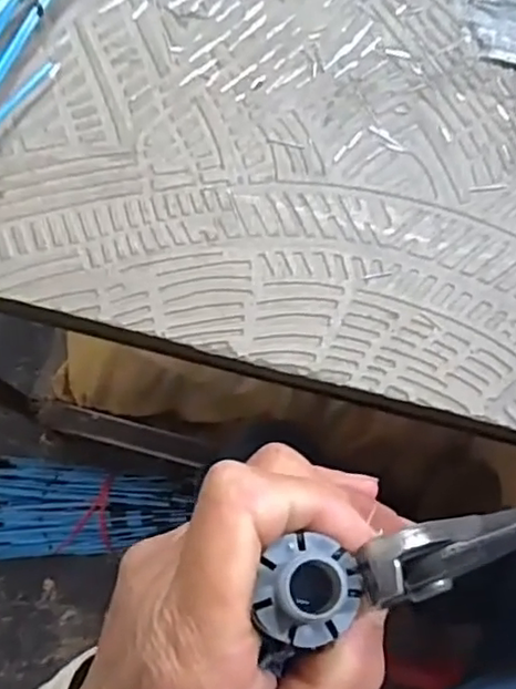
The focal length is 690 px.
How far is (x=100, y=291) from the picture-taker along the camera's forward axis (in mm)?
339

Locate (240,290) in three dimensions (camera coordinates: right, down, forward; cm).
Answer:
(-0.8, -2.4, 33.8)

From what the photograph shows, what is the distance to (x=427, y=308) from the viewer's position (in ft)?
1.092

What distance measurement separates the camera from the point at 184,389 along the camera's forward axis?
0.935 meters

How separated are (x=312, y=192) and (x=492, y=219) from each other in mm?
89

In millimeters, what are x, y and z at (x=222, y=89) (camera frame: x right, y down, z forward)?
(-17, -125, 373)

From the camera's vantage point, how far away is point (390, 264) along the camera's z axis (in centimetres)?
34.0

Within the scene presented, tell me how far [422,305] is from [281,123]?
11.7 cm

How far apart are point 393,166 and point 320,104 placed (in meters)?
0.049

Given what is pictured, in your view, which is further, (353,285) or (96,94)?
(96,94)

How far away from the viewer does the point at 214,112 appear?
14.52 inches

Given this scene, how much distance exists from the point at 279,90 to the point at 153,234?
3.91 inches

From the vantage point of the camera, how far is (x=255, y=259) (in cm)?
34.3

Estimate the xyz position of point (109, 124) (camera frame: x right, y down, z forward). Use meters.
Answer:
(-0.073, -0.106, 0.368)

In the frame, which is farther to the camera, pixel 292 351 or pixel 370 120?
pixel 370 120

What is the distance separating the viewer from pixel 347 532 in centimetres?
15.3

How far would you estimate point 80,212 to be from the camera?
352 millimetres

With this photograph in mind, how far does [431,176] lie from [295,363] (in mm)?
118

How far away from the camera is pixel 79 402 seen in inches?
38.14

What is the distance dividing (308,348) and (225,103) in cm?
13.4
